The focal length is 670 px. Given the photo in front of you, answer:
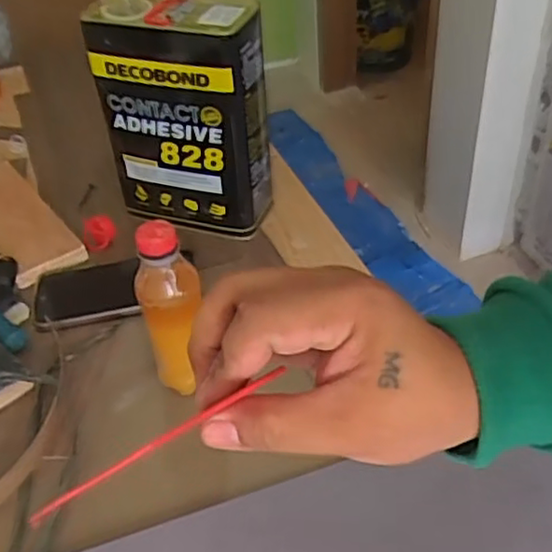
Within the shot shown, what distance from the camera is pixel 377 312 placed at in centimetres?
26.2

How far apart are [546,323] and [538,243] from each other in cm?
125.5

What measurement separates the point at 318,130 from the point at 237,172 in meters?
1.455

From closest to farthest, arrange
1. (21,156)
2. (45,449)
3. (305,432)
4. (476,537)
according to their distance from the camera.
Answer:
1. (305,432)
2. (476,537)
3. (45,449)
4. (21,156)

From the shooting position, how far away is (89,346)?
26.16 inches

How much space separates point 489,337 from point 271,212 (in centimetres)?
52.0

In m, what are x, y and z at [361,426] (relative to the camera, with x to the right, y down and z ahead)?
(0.033, 0.058, 0.259)

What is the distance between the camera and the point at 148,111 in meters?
0.697

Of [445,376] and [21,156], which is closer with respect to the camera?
[445,376]

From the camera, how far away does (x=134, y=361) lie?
645mm

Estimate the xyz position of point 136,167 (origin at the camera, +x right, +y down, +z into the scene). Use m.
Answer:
(-0.154, -0.121, 0.752)

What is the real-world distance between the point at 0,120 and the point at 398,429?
95.6 centimetres

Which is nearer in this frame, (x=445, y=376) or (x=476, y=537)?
(x=445, y=376)

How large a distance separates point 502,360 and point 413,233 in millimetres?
1434

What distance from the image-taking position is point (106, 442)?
22.91 inches

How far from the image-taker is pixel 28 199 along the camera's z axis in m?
0.818

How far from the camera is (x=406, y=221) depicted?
5.665 ft

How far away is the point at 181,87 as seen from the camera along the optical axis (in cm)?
66.1

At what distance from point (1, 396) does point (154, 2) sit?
16.12 inches

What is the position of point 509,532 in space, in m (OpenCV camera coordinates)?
(0.172, 0.189, 0.493)

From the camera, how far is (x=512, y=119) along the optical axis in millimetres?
1468

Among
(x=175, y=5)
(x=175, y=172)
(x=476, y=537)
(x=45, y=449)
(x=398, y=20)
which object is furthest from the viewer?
(x=398, y=20)

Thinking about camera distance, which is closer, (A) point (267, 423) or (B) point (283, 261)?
(A) point (267, 423)
